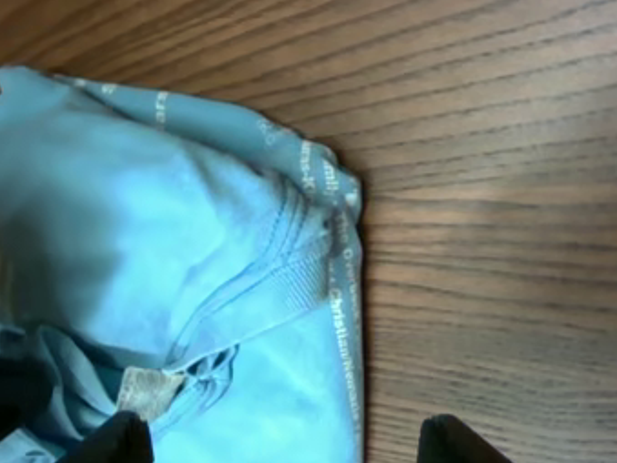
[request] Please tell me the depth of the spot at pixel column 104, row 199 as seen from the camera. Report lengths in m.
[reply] roughly 0.247 metres
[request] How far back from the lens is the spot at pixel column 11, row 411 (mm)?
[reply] roughly 251 millimetres
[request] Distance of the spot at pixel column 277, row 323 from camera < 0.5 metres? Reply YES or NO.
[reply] YES
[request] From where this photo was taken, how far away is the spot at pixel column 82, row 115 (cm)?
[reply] roughly 25.9 centimetres
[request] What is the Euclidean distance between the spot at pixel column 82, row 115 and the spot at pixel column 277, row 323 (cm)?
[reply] roughly 12.7 centimetres
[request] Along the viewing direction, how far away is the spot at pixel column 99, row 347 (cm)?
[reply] roughly 27.6 centimetres
